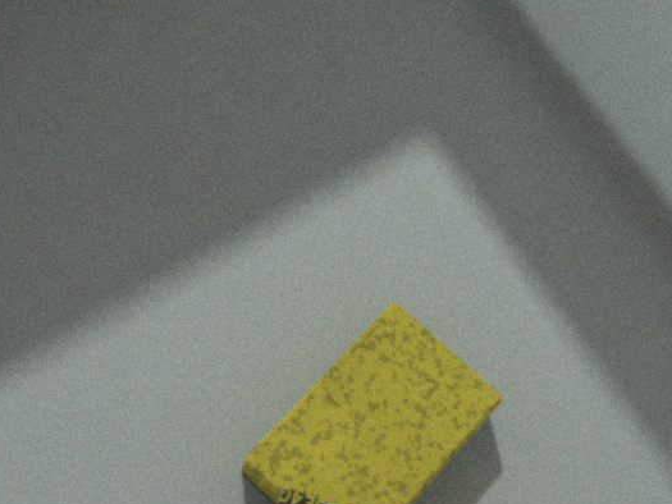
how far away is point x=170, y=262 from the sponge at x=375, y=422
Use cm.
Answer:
13.2 centimetres.
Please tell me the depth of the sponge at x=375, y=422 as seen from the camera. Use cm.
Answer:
55.3 centimetres.
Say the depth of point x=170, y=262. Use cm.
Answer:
59.8 centimetres.
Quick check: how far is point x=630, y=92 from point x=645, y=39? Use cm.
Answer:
3.9 centimetres.
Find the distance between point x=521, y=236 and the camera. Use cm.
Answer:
62.7 centimetres.
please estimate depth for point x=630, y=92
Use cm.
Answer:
60.0 centimetres.
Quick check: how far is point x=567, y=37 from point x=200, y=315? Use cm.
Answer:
23.5 centimetres.
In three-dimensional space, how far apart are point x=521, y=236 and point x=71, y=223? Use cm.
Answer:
23.0 centimetres.
